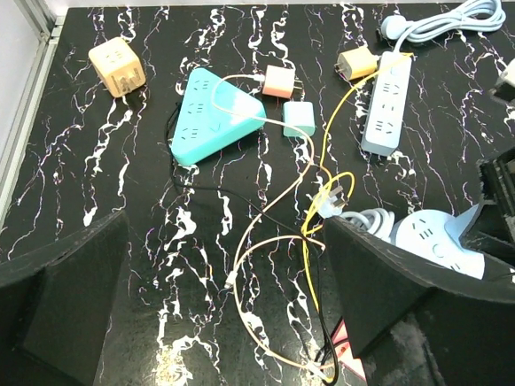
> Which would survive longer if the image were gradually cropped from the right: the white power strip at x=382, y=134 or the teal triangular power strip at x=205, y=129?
The teal triangular power strip.
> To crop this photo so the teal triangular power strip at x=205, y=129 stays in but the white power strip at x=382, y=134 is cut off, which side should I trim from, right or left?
Right.
